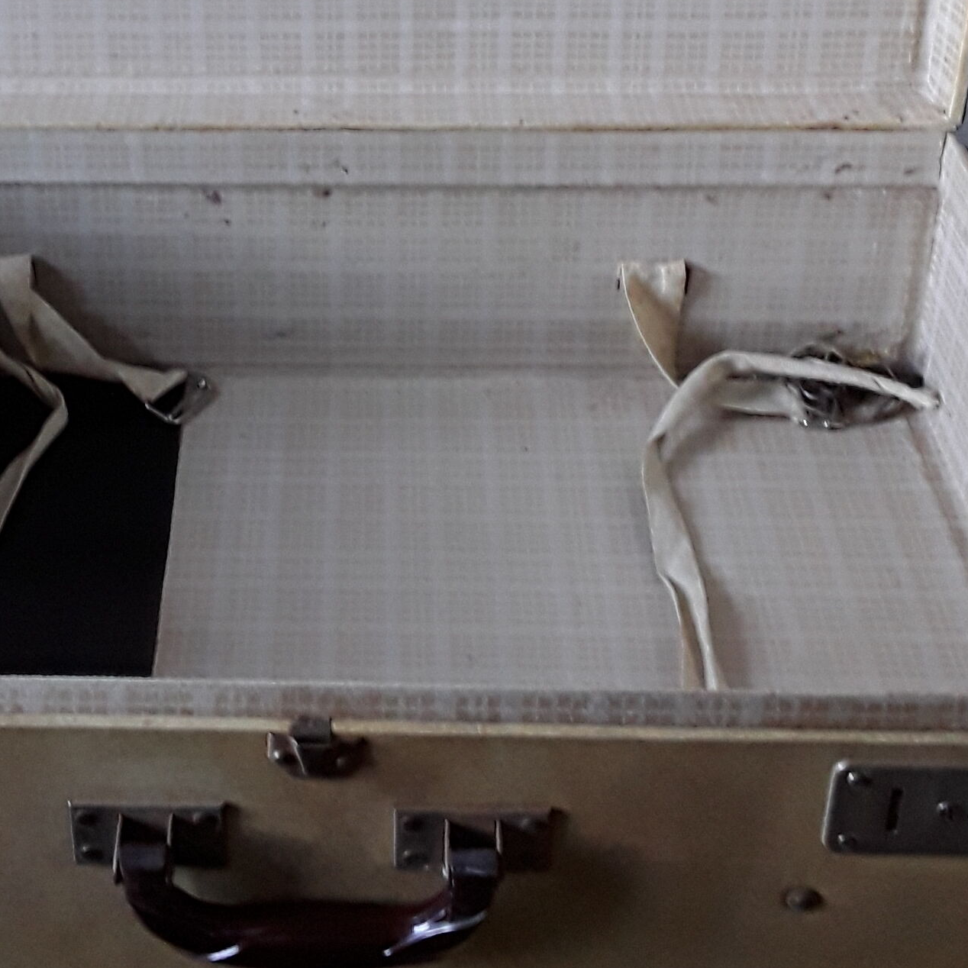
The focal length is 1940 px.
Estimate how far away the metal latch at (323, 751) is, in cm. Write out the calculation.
Edges: (267, 746), (368, 746)
Actual size ≈ 3.2 cm
Apparent size = 368 - 267 = 101 px
Depth = focal length × actual size / apparent size = 1940 × 3.2 / 101 = 61.5 cm
